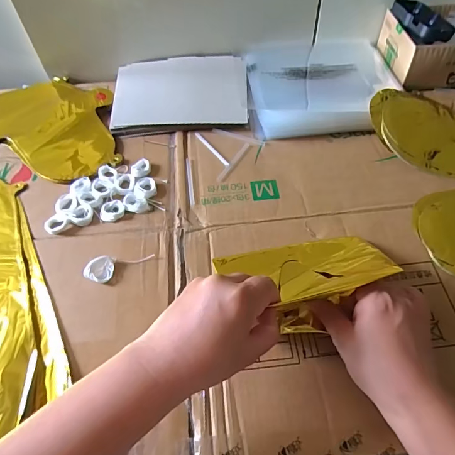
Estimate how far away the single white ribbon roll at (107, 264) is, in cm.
41.0
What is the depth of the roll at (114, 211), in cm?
45.7
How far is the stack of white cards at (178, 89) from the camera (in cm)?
58.7
